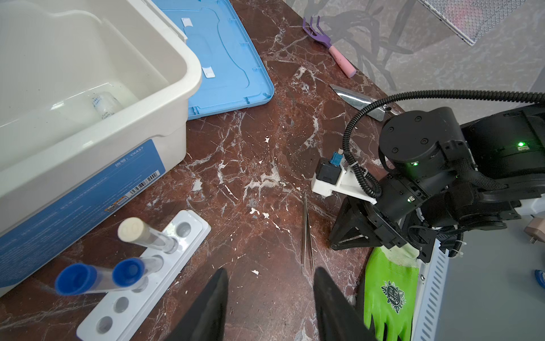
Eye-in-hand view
- Work out how far left or right the white plastic bin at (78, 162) is from the claw. (Unit: centimeters)
- Best guess: 14.3 cm left.
- Work out how far left or right the metal tweezers is from the claw. (Unit: centimeters)
- Best guess: 6.7 cm right.
- By how much should the gripper move forward to bring its tips level with the white plastic bin, in centimeters?
- About 7.0 cm, forward only.
